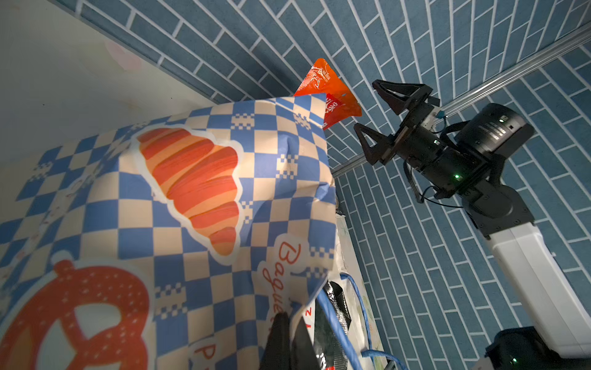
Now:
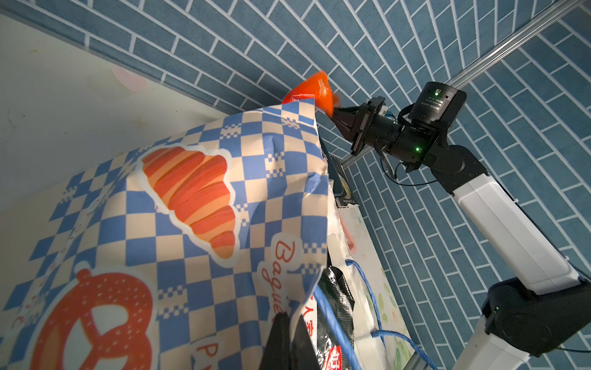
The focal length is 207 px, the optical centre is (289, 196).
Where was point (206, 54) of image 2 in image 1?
[210, 44]
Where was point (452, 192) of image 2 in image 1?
moved
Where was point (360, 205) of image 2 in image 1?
[346, 216]
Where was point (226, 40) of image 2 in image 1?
[232, 33]
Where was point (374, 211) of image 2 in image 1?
[359, 223]
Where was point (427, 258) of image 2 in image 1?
[405, 274]
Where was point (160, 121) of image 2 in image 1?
[153, 106]
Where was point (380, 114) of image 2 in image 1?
moved
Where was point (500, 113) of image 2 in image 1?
hidden
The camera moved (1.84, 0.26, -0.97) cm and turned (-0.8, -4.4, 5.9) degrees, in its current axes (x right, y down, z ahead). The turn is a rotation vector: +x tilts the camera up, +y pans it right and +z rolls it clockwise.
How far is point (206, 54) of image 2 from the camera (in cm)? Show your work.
Same point in image 1: (210, 44)
Lens distortion: small, but non-square pixels can throw off triangulation
Depth ≈ 44.4 cm
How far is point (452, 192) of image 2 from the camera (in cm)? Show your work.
Same point in image 1: it moved, so can't triangulate
Depth ≈ 32.6 cm
